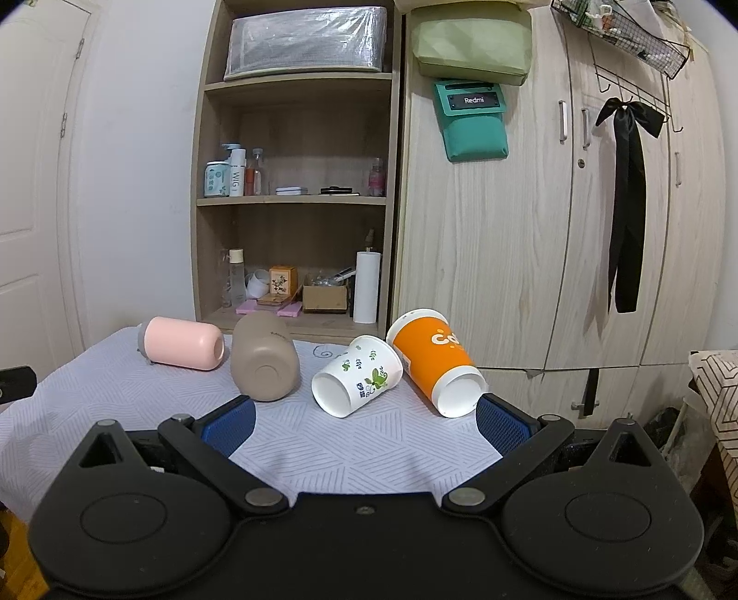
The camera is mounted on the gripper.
(1) I wonder if the taupe cup at column 263, row 363 is further away from the camera than the pink cup at column 182, row 343. Return a boolean.
Solution: False
(2) How much farther away does the teal pouch at column 473, row 120 sit than the orange paper cup at column 435, row 362? Reply in plain English.
Solution: The teal pouch at column 473, row 120 is farther from the camera than the orange paper cup at column 435, row 362 by 0.209 meters.
(3) How much distance separates the camera from the black ribbon at column 624, row 207? Reply in plain English.
Solution: The scene depth at the black ribbon at column 624, row 207 is 0.537 meters.
(4) Compute the depth of pixel column 573, row 338 in camera coordinates. Reply in plain English.
Solution: The scene depth at pixel column 573, row 338 is 0.736 meters.
(5) distance camera pixel column 505, row 152
Reply in plain English.
Solution: Pixel column 505, row 152 sits 0.603 meters from the camera.
(6) Along the viewing direction, how far away is pixel column 537, row 353? Reply in plain English.
Solution: The scene depth at pixel column 537, row 353 is 0.750 meters.
(7) I want the depth gap: how far behind pixel column 181, row 336 is pixel column 490, row 147? Reply in plain English.
Solution: The distance from the camera to pixel column 490, row 147 exceeds that to pixel column 181, row 336 by 0.206 meters.
